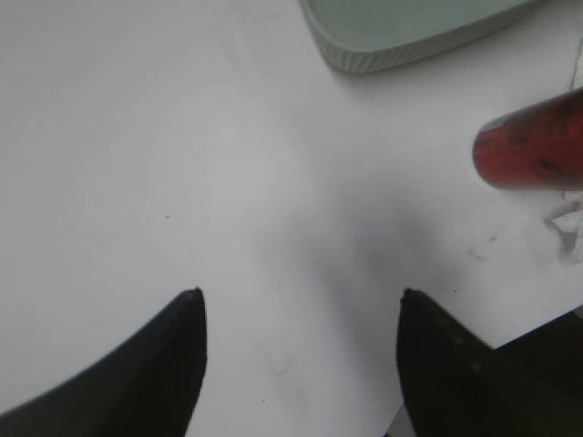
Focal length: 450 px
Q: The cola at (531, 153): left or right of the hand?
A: Right.
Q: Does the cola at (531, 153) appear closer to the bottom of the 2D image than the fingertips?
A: No.
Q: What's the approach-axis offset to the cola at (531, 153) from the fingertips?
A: Roughly 14.8 cm.
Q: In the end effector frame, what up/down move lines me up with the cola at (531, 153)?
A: Up: 0.8 cm.
